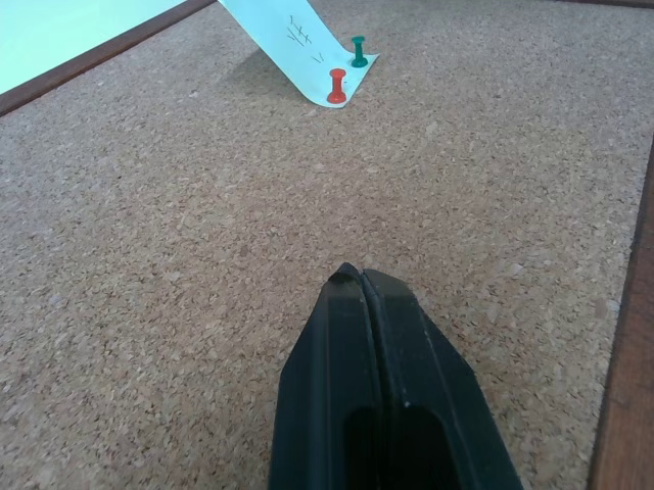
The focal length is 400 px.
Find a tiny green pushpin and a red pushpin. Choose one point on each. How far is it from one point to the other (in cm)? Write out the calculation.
Tiny green pushpin: pixel (360, 61), depth: about 19.0 cm
Red pushpin: pixel (337, 97), depth: about 17.1 cm
Difference in the image plane: about 2.7 cm
Depth difference = 19.0 - 17.1 = 1.9 cm
Distance = sqrt(difference in the image plane^2 + depth difference^2) = sqrt(2.7^2 + 1.9^2) = 3.3 cm
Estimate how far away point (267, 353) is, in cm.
9.8
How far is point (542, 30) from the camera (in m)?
0.197
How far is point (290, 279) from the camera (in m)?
0.112
